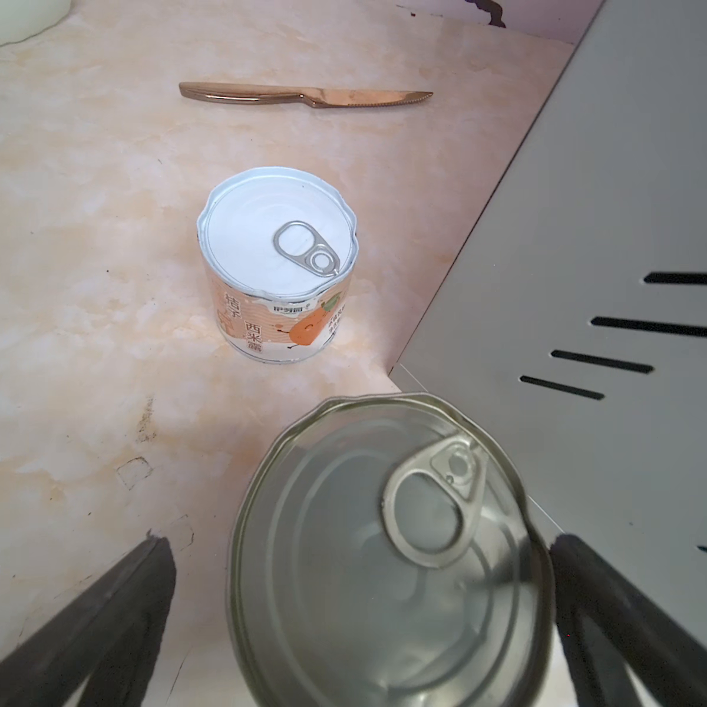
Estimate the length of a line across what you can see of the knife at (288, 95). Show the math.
Real size ≈ 20.0 cm
Opposite edges: (180, 91), (419, 101)
Apparent size = √((419 − 180)² + (101 − 91)²) = 239 px
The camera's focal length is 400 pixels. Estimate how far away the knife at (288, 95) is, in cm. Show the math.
Distance = focal length × real size ÷ apparent size = 400 × 20.0 ÷ 239 = 33.5 cm
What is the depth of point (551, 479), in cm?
17.2
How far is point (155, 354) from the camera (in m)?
0.209
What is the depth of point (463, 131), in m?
0.353
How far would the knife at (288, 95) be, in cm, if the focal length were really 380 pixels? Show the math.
Distance = focal length × real size ÷ apparent size = 380 × 20.0 ÷ 239 = 31.8 cm
